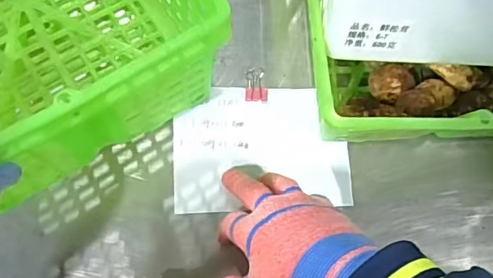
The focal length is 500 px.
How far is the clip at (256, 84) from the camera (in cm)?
43.4
